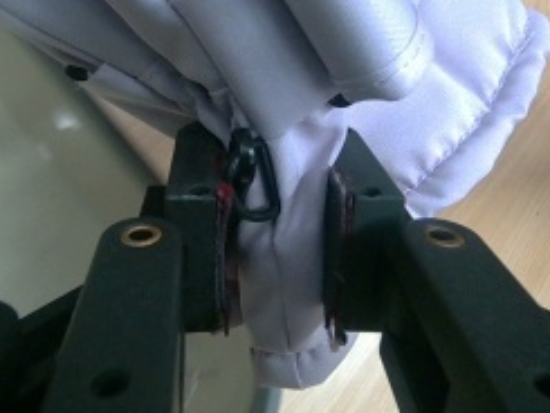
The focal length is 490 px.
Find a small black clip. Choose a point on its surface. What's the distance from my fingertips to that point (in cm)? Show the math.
Where the fingertips would meet: pixel (259, 176), depth ≈ 11.4 cm
Small black clip: pixel (248, 155), depth ≈ 8.5 cm
Ahead = object depth − fingertip depth = 8.5 − 11.4 = -2.9 cm
Right of the fingertips ≈ -0.4 cm
Down from the fingertips ≈ -0.5 cm
Straight-line distance = √(ahead² + right² + down²) = √((-2.9)² + (-0.4)² + (-0.5)²) = 3.0 cm
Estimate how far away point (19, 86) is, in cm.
25.2
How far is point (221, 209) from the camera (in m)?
0.080
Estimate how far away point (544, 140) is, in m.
0.339
